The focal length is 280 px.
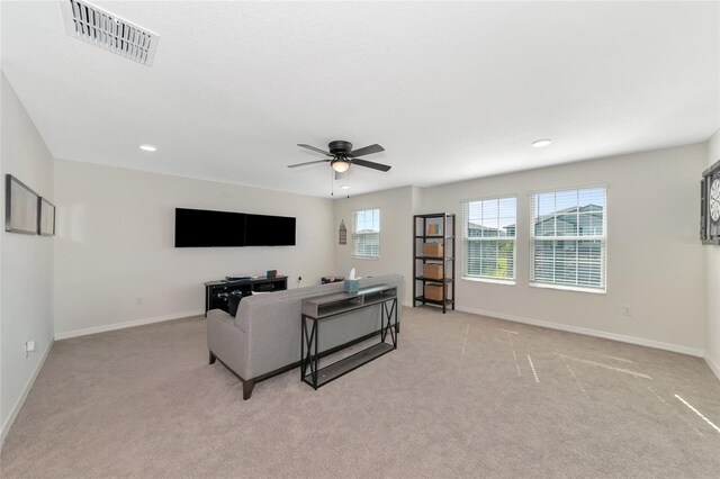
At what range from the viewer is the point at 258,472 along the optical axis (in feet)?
5.46

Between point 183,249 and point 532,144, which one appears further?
point 183,249

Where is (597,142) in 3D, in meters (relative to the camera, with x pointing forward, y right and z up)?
(3.26, 2.82, 1.15)

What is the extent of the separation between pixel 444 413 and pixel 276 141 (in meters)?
3.26

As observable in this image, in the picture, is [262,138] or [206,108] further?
[262,138]

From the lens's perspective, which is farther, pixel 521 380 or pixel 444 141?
pixel 444 141

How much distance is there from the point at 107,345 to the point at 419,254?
5.20 meters

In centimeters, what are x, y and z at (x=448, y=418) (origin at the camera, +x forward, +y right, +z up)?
(218, 70, -142)

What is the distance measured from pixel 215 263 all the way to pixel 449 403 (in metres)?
4.81

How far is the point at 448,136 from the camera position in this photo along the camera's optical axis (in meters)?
3.13

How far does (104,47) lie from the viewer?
1692mm

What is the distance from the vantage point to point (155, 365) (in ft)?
9.98

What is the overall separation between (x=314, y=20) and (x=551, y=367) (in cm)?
382

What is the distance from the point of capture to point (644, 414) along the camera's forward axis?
2.23 m

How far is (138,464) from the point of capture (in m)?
1.71

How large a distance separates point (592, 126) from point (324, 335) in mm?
3561

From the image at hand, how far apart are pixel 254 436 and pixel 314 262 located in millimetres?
5243

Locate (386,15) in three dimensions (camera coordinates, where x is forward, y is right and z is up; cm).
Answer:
(144, 14, 118)

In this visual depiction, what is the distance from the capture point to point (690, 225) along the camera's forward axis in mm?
3340

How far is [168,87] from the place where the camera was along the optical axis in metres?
2.14

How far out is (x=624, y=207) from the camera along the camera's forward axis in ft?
12.3

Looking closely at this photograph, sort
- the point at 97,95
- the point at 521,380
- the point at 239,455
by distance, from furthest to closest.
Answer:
the point at 521,380, the point at 97,95, the point at 239,455

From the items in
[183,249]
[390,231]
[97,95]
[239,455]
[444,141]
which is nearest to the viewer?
[239,455]
